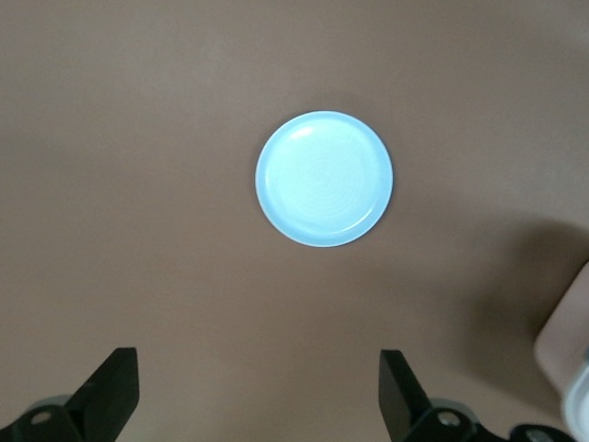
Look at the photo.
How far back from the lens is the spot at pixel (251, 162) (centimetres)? ~58.6 cm.
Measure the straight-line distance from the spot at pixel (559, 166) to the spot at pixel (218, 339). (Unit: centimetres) ~54.2 cm.
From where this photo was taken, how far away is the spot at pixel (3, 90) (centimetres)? ~60.4 cm.
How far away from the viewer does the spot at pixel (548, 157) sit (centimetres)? ~54.6 cm.
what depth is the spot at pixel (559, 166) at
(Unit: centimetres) ~54.7 cm.
